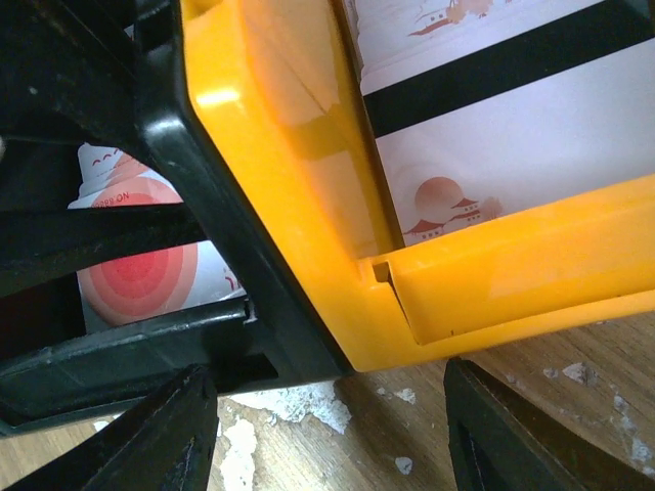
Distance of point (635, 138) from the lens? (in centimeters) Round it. ~9 cm
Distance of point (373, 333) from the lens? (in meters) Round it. ~0.08 m
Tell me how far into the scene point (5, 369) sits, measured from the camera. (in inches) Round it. ~4 in
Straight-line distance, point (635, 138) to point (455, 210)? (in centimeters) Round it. ~4 cm
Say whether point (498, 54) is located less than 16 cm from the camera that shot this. yes
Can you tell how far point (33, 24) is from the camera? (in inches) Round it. ~2 in
